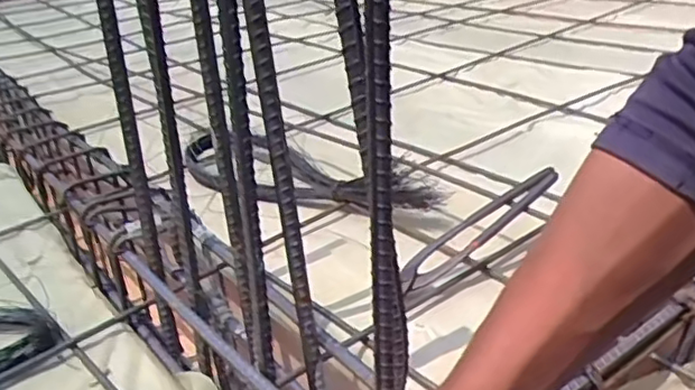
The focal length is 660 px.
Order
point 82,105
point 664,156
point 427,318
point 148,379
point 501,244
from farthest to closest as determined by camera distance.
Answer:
point 82,105 → point 501,244 → point 427,318 → point 148,379 → point 664,156

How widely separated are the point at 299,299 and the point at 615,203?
0.240 meters

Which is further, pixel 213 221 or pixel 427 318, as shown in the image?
pixel 213 221

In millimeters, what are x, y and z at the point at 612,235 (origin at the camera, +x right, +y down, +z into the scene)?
(116, 18, 287)

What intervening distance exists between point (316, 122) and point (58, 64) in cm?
47.6

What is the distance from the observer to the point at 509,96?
3.851ft

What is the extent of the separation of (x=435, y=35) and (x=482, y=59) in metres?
0.181

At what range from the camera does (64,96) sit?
103.3 cm

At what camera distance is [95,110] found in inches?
41.92

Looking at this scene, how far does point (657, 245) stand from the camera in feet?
0.942

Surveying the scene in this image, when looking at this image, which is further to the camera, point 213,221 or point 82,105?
point 82,105

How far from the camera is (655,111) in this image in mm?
286

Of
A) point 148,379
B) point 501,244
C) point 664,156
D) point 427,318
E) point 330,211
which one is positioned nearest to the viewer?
point 664,156

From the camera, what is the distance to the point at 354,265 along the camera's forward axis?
0.725m

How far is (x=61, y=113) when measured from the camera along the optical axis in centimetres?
101.8

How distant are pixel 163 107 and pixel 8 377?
0.269 metres

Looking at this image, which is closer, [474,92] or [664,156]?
[664,156]

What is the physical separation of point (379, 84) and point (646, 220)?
12.8cm

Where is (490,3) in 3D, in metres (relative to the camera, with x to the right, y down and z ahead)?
(0.409, -0.546, 1.883)

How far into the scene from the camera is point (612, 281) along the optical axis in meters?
0.290

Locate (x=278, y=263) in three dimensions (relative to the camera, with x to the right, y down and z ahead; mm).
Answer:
(-72, 72, 688)

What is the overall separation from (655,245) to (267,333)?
0.869 ft

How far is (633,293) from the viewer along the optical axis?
296mm
